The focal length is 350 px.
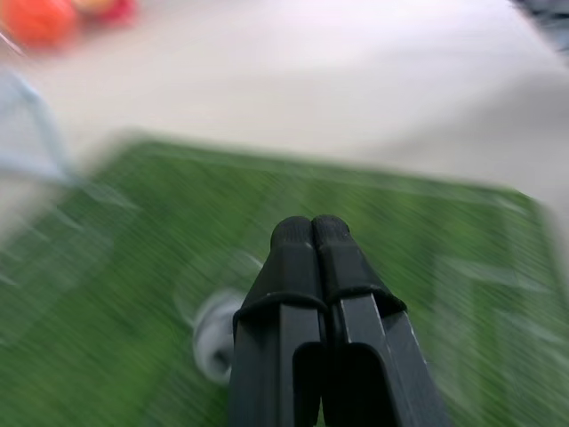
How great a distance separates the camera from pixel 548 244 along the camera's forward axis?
0.150m

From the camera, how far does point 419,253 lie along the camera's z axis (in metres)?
0.149

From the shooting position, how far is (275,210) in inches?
7.16

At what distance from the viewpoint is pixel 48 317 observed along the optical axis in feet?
0.460

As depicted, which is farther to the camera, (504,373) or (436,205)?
(436,205)

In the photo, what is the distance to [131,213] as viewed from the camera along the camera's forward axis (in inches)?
7.45

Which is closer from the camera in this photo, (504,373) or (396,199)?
(504,373)

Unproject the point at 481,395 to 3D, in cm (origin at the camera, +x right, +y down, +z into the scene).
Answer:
(6.0, 5.5, 10.5)

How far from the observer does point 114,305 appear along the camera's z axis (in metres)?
0.142

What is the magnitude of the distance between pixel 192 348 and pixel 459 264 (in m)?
0.110

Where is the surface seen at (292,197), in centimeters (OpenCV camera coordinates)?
(0.4, -0.9, 18.9)

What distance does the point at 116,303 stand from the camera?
14.2 cm

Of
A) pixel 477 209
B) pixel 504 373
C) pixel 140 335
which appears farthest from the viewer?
pixel 477 209

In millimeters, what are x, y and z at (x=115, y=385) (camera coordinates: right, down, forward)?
(-57, 57, 116)

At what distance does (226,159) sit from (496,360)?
17.6cm

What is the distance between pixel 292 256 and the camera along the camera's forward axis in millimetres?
74

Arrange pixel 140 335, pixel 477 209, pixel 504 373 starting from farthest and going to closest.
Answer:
pixel 477 209
pixel 140 335
pixel 504 373

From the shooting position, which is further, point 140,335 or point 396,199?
point 396,199

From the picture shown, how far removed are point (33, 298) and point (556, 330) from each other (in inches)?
7.99

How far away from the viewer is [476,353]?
0.114 m

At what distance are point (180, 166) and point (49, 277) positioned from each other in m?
0.096

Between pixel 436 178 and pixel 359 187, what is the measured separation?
1.71 inches

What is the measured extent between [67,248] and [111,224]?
0.92 inches
